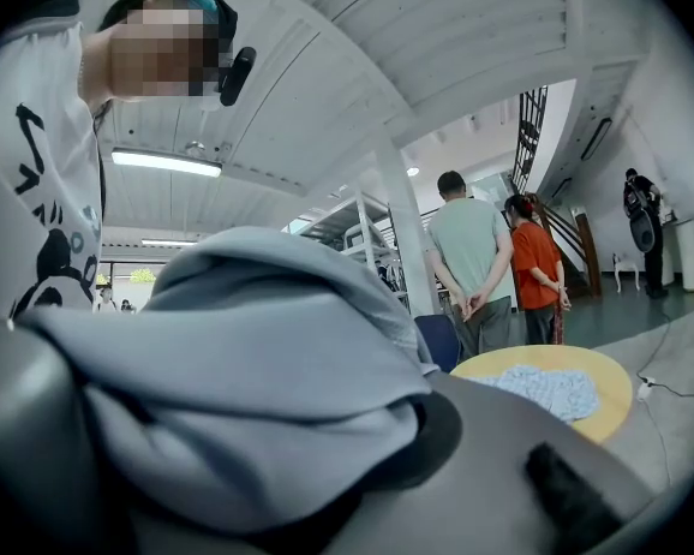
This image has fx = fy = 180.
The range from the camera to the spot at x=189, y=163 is 124 cm.
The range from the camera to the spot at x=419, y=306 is 155 cm.
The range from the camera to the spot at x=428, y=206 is 616 cm.
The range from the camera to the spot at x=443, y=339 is 118 cm.
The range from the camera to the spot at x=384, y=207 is 175 cm.
